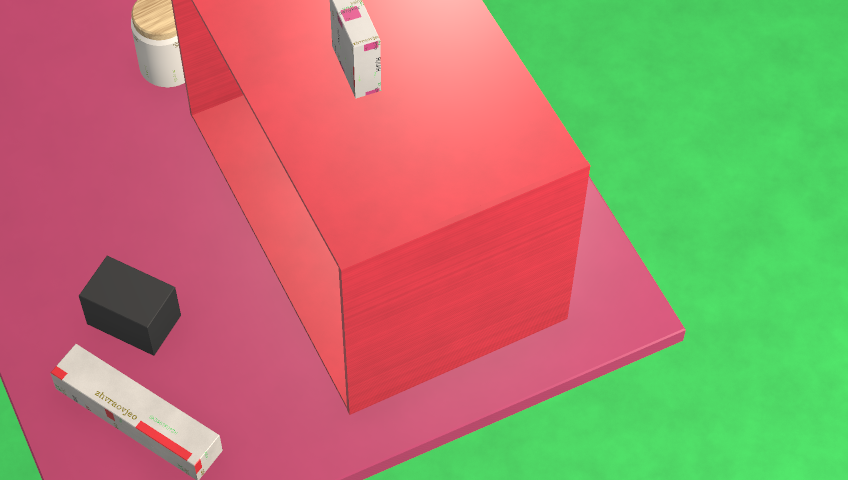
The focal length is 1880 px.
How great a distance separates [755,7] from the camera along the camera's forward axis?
3226 mm

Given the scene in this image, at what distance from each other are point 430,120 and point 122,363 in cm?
48.9

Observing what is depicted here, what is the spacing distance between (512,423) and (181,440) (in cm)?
84.9

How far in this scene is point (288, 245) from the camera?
2.234 meters

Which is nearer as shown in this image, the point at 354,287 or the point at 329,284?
the point at 354,287

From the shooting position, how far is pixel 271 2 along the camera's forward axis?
2025 mm

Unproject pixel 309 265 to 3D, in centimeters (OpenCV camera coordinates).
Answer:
(-13.5, 3.0, 221.9)

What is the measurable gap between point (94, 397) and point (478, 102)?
1.787 feet

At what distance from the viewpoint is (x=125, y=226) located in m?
2.253

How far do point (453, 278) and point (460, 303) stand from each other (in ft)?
0.203

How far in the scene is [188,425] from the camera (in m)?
2.071

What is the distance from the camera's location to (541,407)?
282.4 centimetres

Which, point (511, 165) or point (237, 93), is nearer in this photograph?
point (511, 165)

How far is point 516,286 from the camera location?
81.15 inches

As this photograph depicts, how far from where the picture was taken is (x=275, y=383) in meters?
2.145

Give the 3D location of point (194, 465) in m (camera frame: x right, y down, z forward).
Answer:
(-0.250, 0.245, 2.046)

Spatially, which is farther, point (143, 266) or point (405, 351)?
point (143, 266)

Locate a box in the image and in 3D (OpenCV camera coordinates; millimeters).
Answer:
(130, 305), at (-331, 74, 2119)
